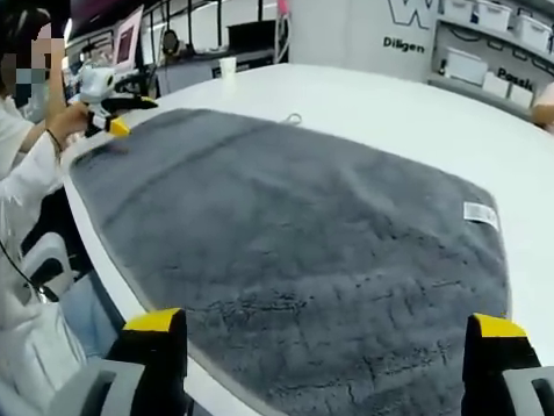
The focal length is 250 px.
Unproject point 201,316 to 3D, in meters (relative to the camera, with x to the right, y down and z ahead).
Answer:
(-0.056, 0.076, 0.156)

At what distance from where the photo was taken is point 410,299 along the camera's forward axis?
14.8 cm

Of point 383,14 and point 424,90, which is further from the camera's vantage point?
point 383,14

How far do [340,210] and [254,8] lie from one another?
4.223 m

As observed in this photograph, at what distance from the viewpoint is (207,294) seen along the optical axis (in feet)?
0.559

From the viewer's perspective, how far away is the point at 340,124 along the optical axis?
1.363ft

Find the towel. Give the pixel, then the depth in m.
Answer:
(283, 252), 0.195 m

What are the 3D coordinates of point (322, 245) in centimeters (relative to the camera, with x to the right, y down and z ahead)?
(3.7, 3.1, 19.7)

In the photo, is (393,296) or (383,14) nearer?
(393,296)

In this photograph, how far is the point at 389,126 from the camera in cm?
41.3

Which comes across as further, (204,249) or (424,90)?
(424,90)

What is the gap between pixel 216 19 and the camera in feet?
11.252

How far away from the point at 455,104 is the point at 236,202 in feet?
2.647

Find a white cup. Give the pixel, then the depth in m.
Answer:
[225, 65], 0.867 m

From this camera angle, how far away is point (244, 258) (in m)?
0.194

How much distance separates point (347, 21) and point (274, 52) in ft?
3.095

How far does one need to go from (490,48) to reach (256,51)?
2577 mm

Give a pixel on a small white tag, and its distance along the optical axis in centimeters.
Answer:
(480, 213), 20.4 centimeters

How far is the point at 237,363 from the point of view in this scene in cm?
13.0

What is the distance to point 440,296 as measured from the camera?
143mm
